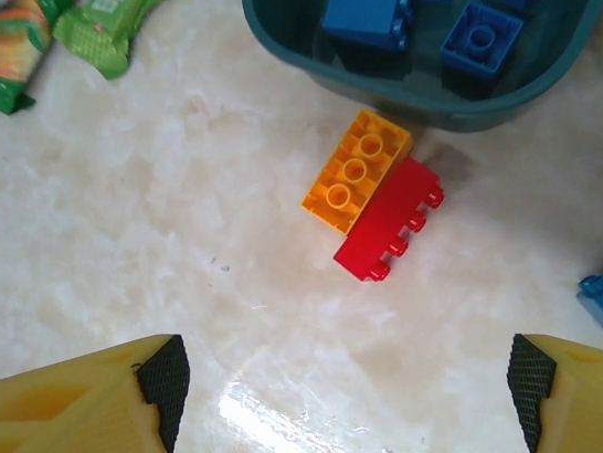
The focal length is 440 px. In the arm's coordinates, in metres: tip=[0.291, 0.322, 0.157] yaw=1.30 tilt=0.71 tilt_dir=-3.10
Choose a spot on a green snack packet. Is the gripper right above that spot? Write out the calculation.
Green snack packet: at (97, 30)
Spot straight below the gripper: (418, 316)
Offset right in the picture ≈ -0.214 m
Offset up in the picture ≈ 0.193 m
Picture right, in the arm's axes = (cos(yaw), sin(yaw)) = (cos(1.30), sin(1.30)) = (0.267, 0.964)
Picture up, in the arm's axes = (-sin(yaw), cos(yaw)) = (-0.964, 0.267)
Move = offset right · picture right + offset up · picture up = -0.214 · (0.267, 0.964) + 0.193 · (-0.964, 0.267) = (-0.243, -0.155) m
Target = tip + move = (0.291, 0.322) + (-0.243, -0.155) = (0.048, 0.167) m
Length of the move = √((-0.243)² + (-0.155)²) = 0.288 m
Lined up (within 0.02 m)? 0.288 ≥ 0.02, so no
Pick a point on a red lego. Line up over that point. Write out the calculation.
Red lego: at (374, 240)
Spot straight below the gripper: (418, 316)
Offset right in the picture ≈ -0.016 m
Offset up in the picture ≈ 0.037 m
Picture right, in the arm's axes = (cos(yaw), sin(yaw)) = (cos(1.30), sin(1.30)) = (0.267, 0.964)
Picture up, in the arm's axes = (-sin(yaw), cos(yaw)) = (-0.964, 0.267)
Move = offset right · picture right + offset up · picture up = -0.016 · (0.267, 0.964) + 0.037 · (-0.964, 0.267) = (-0.040, -0.006) m
Target = tip + move = (0.291, 0.322) + (-0.040, -0.006) = (0.251, 0.316) m
Length of the move = √((-0.040)² + (-0.006)²) = 0.040 m
Lined up before moving (within 0.02 m)? 0.040 ≥ 0.02, so no
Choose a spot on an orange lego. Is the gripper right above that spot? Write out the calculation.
Orange lego: at (374, 144)
Spot straight below the gripper: (418, 316)
Offset right in the picture ≈ -0.018 m
Offset up in the picture ≈ 0.091 m
Picture right, in the arm's axes = (cos(yaw), sin(yaw)) = (cos(1.30), sin(1.30)) = (0.267, 0.964)
Picture up, in the arm's axes = (-sin(yaw), cos(yaw)) = (-0.964, 0.267)
Move = offset right · picture right + offset up · picture up = -0.018 · (0.267, 0.964) + 0.091 · (-0.964, 0.267) = (-0.093, 0.007) m
Target = tip + move = (0.291, 0.322) + (-0.093, 0.007) = (0.198, 0.329) m
Length of the move = √((-0.093)² + 0.007²) = 0.093 m
Lined up (within 0.02 m)? 0.093 ≥ 0.02, so no
